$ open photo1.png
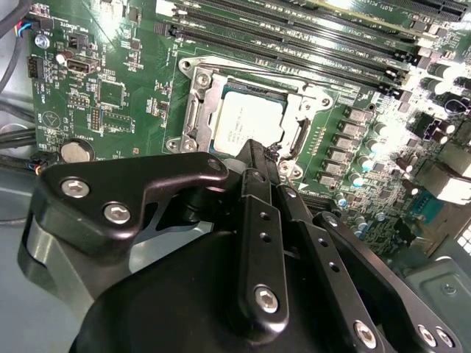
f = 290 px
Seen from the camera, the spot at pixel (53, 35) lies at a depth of 174 mm.
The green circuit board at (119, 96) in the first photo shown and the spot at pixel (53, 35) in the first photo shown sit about 50 mm from each other.
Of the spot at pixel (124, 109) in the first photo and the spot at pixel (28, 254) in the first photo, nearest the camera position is the spot at pixel (28, 254) in the first photo.
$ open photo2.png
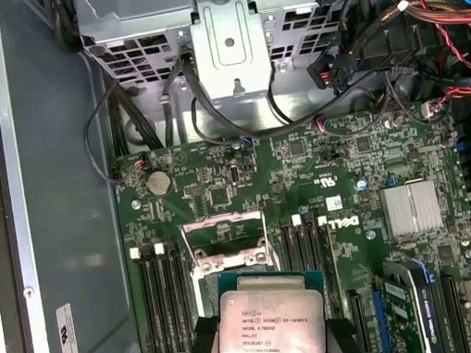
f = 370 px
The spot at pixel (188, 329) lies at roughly 306 mm from the camera.
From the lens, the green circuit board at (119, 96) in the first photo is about 192 mm away.
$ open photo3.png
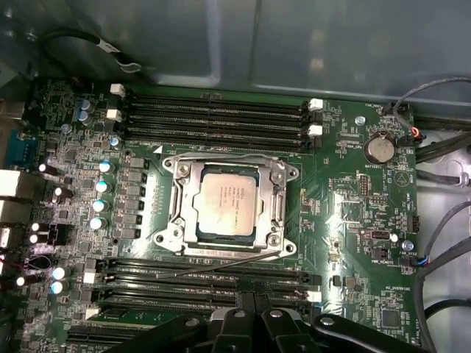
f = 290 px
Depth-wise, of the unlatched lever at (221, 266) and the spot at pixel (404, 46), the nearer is the spot at pixel (404, 46).
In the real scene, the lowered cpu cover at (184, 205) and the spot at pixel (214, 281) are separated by 57 mm, point to point.
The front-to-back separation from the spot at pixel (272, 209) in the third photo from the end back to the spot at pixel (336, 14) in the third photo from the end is 67 mm.
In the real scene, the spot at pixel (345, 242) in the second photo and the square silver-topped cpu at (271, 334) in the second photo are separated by 191 mm, point to point.
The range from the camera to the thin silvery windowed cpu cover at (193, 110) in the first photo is 190 mm.
